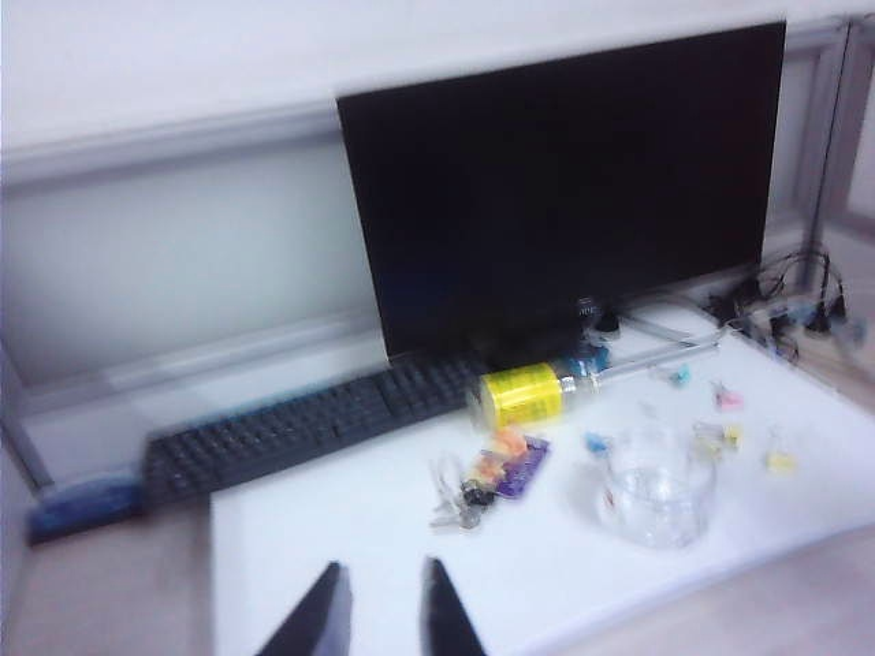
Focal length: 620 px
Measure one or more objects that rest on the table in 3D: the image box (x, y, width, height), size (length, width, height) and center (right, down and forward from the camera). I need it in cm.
bunch of keys: [431, 456, 57, 73], [10.4, 5.3, 1.6], [1.1, 17.5, 67.0] cm

